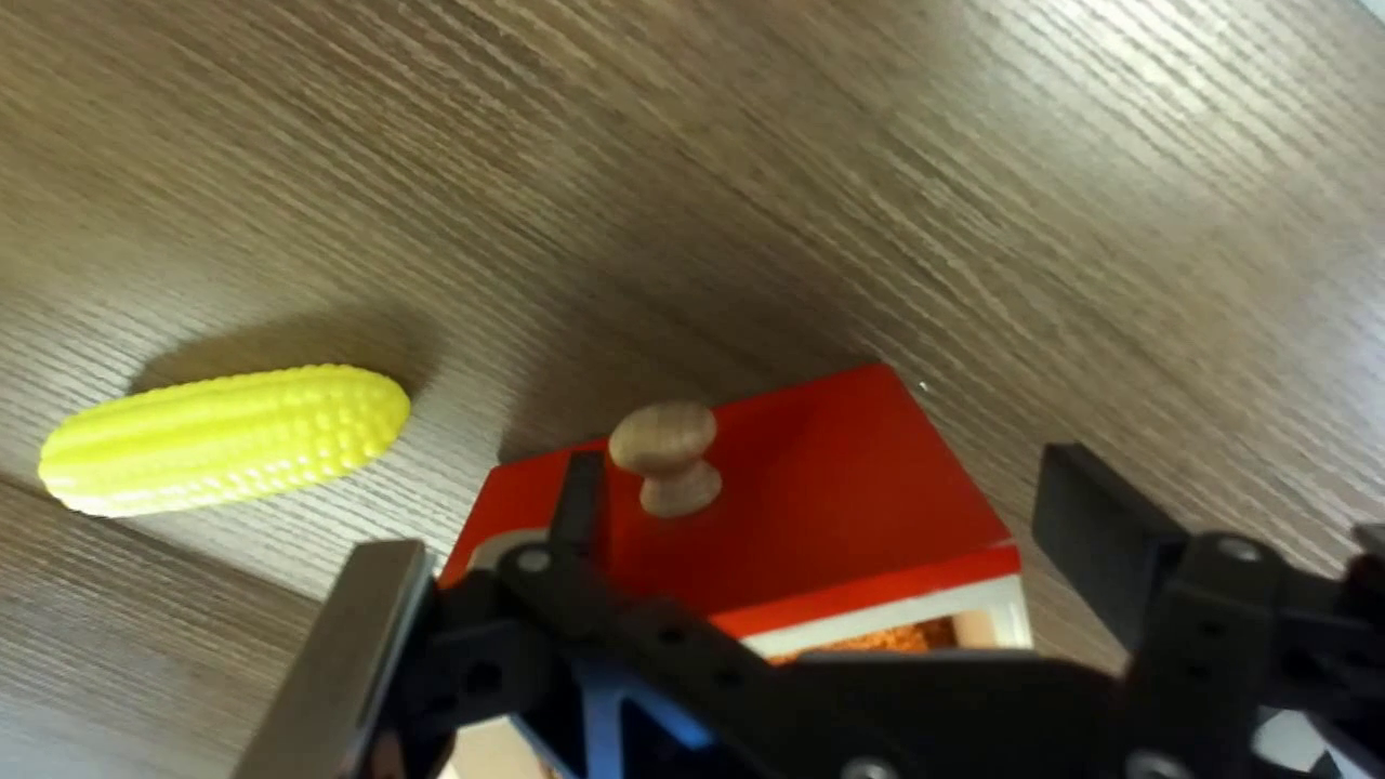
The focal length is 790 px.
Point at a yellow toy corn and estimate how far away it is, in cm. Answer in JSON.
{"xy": [226, 438], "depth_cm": 19.4}
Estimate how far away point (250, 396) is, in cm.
19.7
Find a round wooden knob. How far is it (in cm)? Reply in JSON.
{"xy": [667, 443], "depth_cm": 17.0}
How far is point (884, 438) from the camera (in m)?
0.180
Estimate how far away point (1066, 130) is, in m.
0.190
